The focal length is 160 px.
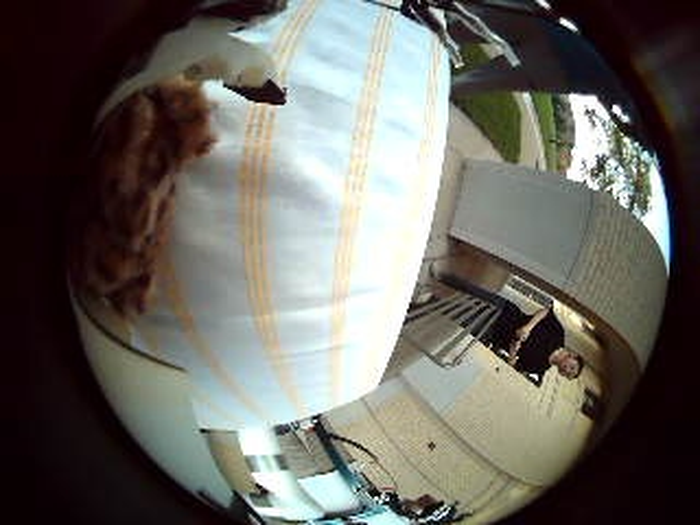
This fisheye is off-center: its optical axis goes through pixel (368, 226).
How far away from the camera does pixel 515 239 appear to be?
102.6cm

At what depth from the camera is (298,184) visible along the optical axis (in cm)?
9.0

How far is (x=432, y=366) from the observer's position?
258.5cm

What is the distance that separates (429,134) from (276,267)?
16.5 centimetres

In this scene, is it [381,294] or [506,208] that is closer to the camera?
[381,294]

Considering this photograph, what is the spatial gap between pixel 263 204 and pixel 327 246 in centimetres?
5.0

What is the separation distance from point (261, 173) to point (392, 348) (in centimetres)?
28.1

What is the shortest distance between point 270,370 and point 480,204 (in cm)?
165.5

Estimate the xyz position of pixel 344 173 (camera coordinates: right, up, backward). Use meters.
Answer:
(-0.014, 0.043, -0.102)

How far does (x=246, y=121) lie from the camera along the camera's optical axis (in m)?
0.062

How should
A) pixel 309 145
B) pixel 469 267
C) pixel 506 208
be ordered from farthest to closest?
pixel 469 267
pixel 506 208
pixel 309 145

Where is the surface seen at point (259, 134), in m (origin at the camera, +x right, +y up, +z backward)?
(-0.057, 0.057, -0.068)

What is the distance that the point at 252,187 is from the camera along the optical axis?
0.252 feet

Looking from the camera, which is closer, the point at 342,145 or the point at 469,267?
the point at 342,145

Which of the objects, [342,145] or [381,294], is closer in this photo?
[342,145]

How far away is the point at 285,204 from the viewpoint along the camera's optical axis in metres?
0.090

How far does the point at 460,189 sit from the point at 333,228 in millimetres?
1670

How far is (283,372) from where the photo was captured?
13.4 centimetres

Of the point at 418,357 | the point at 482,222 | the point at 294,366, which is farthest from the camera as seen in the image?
the point at 418,357

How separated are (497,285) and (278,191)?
4.582 meters

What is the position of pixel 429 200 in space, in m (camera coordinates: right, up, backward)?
(0.064, 0.040, -0.155)

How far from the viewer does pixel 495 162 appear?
109.3 cm

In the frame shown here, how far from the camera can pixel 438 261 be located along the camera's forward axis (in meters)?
1.659
